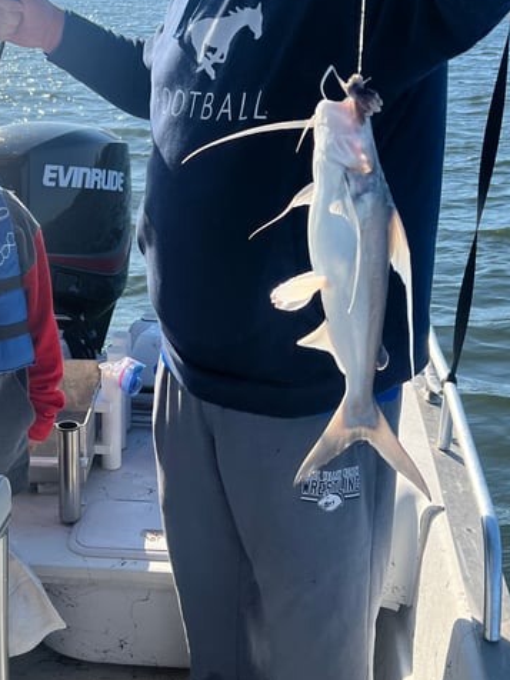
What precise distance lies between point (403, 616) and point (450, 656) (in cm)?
68

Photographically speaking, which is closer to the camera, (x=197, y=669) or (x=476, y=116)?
(x=197, y=669)

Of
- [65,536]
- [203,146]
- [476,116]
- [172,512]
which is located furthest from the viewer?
[476,116]

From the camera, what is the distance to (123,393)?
3500mm

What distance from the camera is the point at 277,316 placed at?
2.13 m

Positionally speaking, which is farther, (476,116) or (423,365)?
(476,116)

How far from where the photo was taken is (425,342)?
7.67ft

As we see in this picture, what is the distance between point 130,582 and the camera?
290 centimetres

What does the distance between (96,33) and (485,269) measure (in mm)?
8165

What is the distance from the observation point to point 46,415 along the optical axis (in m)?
2.97

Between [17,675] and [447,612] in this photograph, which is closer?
[447,612]

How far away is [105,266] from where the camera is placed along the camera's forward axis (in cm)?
416

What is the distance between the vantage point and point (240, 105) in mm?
2088

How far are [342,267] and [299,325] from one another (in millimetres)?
559

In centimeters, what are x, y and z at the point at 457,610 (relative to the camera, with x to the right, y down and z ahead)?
(43, 57, 233)

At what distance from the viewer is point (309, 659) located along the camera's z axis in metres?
2.31

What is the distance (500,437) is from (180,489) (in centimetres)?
499

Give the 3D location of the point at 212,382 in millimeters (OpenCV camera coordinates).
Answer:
(-90, 88, 2272)

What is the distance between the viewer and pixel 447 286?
9.96 meters

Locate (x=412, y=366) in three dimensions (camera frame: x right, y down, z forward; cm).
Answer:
(31, 5, 216)

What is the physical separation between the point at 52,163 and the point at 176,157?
203cm

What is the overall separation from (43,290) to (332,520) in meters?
1.15

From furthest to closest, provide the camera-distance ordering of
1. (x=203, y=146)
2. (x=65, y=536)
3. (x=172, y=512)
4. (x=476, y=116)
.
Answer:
(x=476, y=116)
(x=65, y=536)
(x=172, y=512)
(x=203, y=146)
